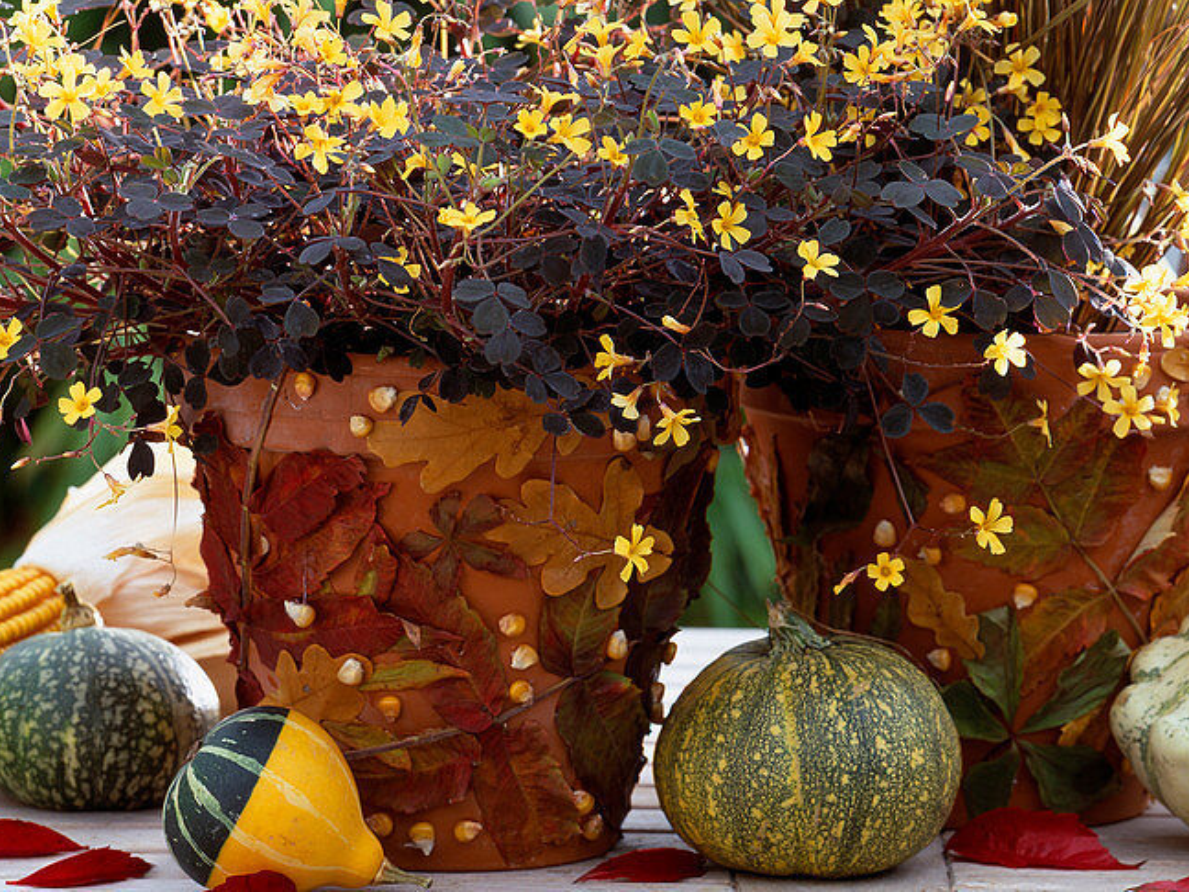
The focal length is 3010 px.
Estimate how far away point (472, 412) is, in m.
1.018
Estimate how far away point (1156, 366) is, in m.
1.078
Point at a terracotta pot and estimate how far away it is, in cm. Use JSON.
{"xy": [1048, 540], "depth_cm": 107.5}
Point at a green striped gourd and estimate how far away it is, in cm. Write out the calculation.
Location: (806, 757)
Endpoints: (654, 757), (956, 753)
Span in pixels = sqrt((956 - 654)**2 + (757 - 753)**2) = 302 px
Physical span ~ 10.2 cm
Depth = focal length * physical span / span in pixels = 3010 * 10.2 / 302 = 101.7 cm
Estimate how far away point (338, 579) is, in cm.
102.6
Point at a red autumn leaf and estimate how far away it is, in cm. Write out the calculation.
Location: (1030, 843)
Endpoints: (951, 834), (1134, 867)
Span in pixels = sqrt((1134 - 951)**2 + (867 - 834)**2) = 186 px
Physical span ~ 6.5 cm
Depth = focal length * physical span / span in pixels = 3010 * 6.5 / 186 = 105.2 cm
